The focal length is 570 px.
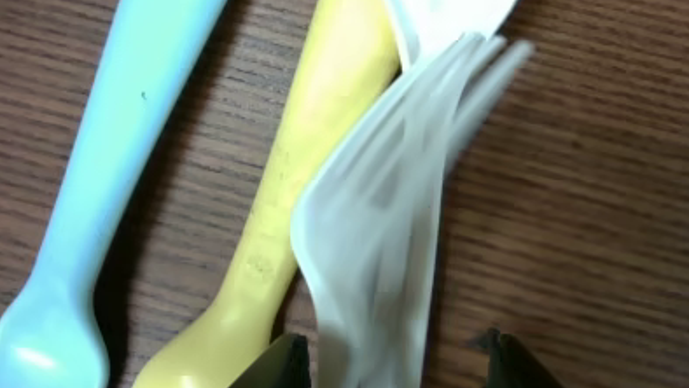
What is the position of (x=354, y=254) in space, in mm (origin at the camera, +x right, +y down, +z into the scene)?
(2, 11, 108)

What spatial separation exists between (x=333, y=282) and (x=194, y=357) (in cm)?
2.9

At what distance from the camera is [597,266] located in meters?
0.106

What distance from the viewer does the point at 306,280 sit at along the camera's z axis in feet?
0.377

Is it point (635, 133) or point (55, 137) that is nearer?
point (635, 133)

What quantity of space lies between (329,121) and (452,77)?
0.94 inches

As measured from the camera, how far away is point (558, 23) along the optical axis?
104 mm

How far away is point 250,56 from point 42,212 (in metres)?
0.055

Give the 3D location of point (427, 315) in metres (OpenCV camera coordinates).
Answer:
(0.016, 0.024, 0.112)

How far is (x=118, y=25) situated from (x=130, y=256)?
46 millimetres

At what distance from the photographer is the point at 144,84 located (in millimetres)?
108

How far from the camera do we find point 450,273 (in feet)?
0.364

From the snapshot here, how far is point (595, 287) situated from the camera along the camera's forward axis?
4.18 inches

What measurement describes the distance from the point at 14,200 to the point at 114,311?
0.104ft

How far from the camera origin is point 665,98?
0.332ft

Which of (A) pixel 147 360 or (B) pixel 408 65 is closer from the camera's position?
(B) pixel 408 65

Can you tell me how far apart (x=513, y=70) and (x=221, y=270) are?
0.070 m

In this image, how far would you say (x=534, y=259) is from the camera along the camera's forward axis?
0.354ft

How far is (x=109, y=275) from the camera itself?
123 millimetres

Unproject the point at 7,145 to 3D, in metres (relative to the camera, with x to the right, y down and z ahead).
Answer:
(-0.070, -0.010, 0.125)
